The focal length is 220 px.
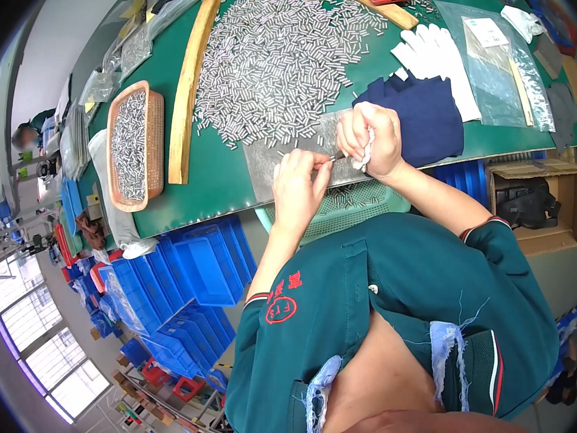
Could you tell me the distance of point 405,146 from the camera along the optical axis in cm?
25.6

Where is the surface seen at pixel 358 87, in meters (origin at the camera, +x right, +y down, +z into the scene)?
(0.104, -0.197, 0.281)

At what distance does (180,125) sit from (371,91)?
350 millimetres

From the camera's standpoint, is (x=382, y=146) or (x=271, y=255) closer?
(x=382, y=146)

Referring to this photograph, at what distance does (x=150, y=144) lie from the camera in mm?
380

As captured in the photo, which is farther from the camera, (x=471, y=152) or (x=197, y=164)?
(x=197, y=164)

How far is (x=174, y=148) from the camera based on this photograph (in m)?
0.392

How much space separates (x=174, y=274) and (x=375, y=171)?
120.2 centimetres

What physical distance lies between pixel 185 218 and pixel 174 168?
111 millimetres

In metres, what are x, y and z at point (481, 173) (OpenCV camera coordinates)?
(0.505, -0.120, 0.406)

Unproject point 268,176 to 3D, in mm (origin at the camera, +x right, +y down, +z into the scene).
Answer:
(-34, -67, 365)

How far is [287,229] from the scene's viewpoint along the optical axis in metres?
0.310

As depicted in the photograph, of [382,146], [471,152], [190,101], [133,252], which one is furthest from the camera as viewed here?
[133,252]

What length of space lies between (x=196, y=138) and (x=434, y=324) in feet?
1.514

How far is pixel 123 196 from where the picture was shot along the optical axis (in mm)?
471

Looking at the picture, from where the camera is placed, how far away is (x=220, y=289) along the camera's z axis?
3.814 feet

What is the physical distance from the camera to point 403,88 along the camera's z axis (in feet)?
0.798

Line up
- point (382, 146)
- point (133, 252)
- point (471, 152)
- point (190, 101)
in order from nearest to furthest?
point (382, 146) < point (471, 152) < point (190, 101) < point (133, 252)

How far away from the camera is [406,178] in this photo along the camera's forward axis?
9.51 inches

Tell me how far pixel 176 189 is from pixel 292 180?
29.7 cm

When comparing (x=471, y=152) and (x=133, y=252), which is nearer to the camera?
(x=471, y=152)

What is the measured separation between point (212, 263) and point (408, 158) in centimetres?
104.5

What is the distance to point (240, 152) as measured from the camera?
1.211ft
